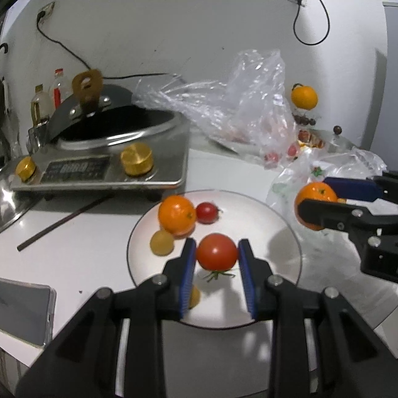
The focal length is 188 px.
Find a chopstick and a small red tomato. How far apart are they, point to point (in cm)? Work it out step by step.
Chopstick: at (64, 220), depth: about 21.7 cm
Small red tomato: at (207, 212), depth: about 22.5 cm
Difference across the image: about 22.3 cm
Depth difference = 22.5 - 21.7 = 0.8 cm
Distance = sqrt(difference across the image^2 + depth difference^2) = sqrt(22.3^2 + 0.8^2) = 22.3 cm
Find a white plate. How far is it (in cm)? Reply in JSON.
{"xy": [222, 305], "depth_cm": 14.8}
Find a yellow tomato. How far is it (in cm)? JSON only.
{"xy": [161, 243], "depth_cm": 17.9}
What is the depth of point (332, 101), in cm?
64.6
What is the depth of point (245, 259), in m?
0.097
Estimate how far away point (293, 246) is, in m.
0.185
